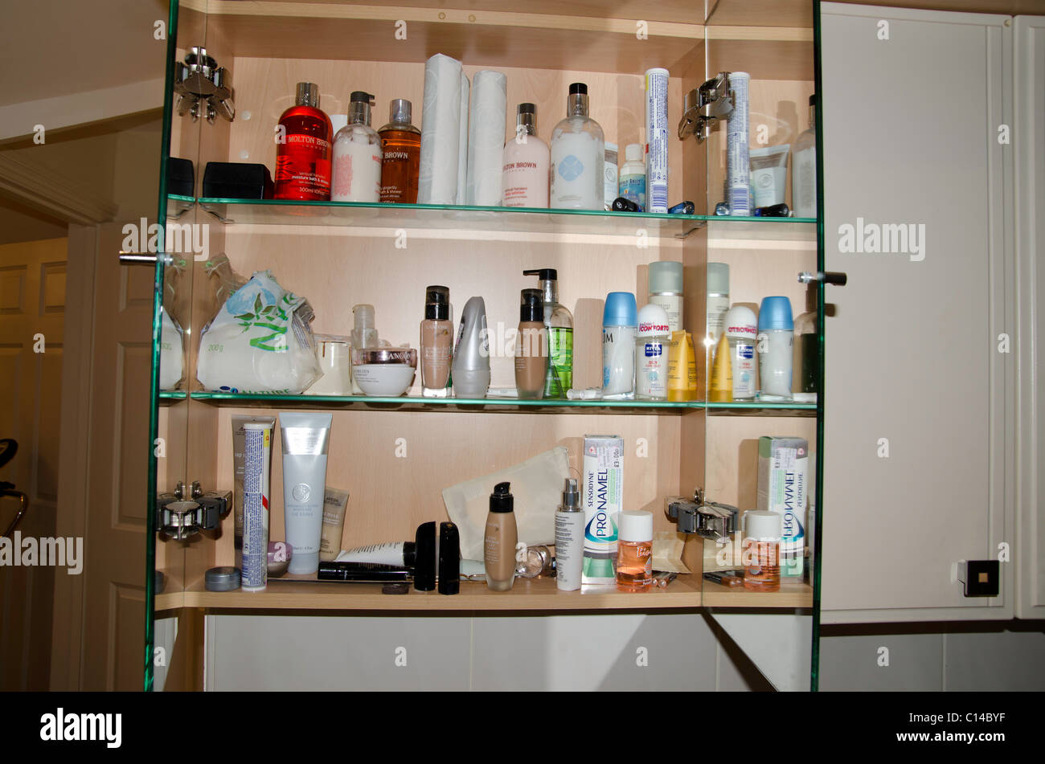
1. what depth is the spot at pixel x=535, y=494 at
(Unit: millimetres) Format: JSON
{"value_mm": 864}
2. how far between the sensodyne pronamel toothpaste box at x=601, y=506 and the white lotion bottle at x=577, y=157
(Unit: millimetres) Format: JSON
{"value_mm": 455}
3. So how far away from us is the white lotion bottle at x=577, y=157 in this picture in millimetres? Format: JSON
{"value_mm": 822}
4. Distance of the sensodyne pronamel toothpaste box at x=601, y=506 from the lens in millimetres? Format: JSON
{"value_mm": 834}
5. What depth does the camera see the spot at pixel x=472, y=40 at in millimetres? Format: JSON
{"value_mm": 861}
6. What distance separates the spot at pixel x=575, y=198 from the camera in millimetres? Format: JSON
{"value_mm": 820}
